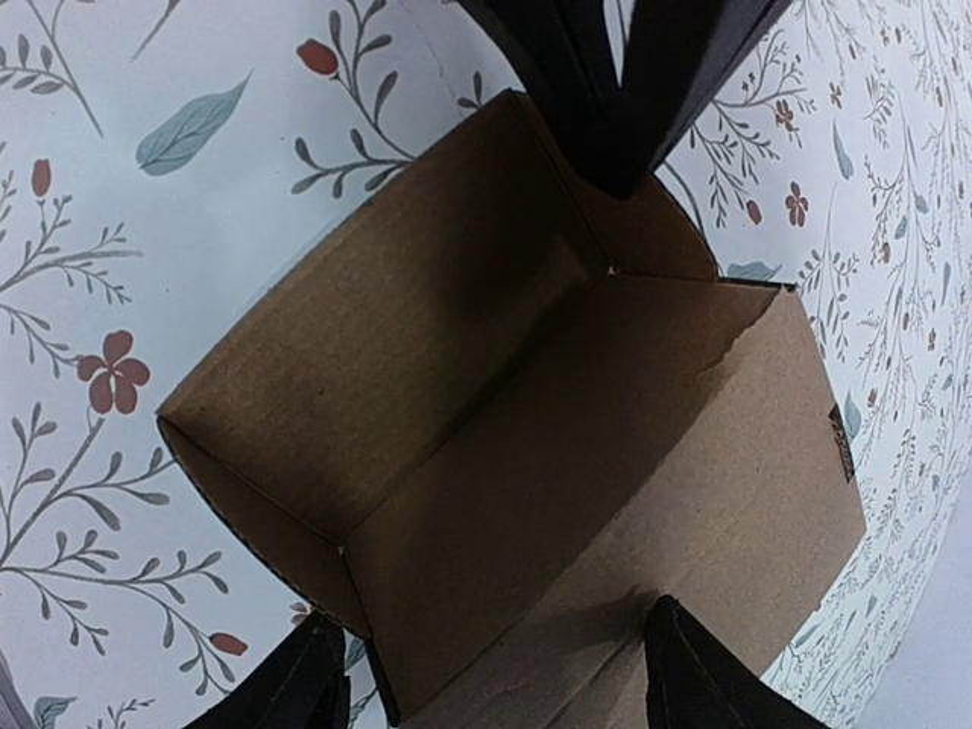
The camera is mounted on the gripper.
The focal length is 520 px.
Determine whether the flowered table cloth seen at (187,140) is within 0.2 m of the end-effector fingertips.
yes
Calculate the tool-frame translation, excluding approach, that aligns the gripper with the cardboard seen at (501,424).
0.2 cm to the right and 2.4 cm up
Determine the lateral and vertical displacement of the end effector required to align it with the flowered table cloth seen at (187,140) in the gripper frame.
6.7 cm to the left and 9.2 cm up
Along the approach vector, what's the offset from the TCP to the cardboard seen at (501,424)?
3.9 cm
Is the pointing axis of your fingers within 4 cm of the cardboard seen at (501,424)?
yes
